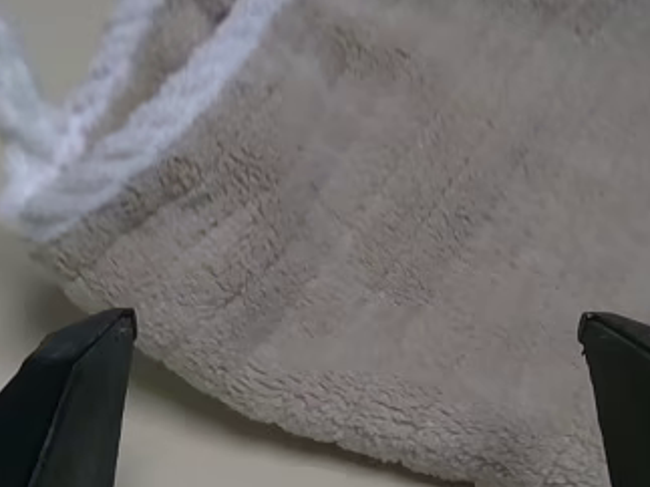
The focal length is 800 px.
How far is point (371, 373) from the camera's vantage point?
18.5 cm

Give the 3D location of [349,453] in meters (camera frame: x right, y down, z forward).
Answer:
(0.005, 0.049, 0.185)

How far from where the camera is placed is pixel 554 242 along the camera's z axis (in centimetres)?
21.9

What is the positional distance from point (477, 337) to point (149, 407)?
0.266ft

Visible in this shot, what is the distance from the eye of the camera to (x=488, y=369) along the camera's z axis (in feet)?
0.614

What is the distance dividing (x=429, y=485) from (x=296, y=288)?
56mm

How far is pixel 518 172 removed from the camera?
0.236 metres

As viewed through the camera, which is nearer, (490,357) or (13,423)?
(13,423)

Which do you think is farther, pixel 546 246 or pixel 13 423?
pixel 546 246

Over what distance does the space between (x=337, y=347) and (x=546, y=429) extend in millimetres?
51

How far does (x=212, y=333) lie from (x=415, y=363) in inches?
1.90

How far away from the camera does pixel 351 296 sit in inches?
7.91

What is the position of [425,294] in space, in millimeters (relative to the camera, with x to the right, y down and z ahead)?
(25, 13, 204)

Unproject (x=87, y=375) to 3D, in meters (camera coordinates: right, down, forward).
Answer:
(-0.030, 0.017, 0.098)

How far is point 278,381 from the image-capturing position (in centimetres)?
18.2

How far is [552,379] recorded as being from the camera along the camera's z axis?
0.186 m

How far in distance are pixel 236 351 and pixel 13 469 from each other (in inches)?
4.14

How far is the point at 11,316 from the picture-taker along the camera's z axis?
211 mm

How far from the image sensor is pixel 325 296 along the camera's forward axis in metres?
0.199
